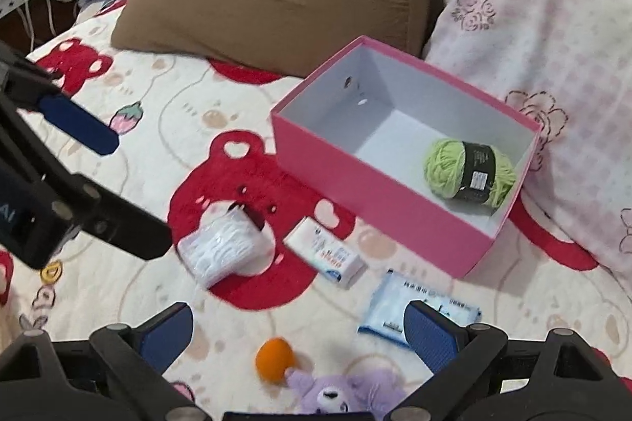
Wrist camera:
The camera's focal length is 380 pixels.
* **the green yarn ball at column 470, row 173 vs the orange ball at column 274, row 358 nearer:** orange ball
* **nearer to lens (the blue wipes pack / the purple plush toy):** purple plush toy
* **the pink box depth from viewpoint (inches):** 16.5
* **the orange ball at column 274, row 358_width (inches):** 1.4
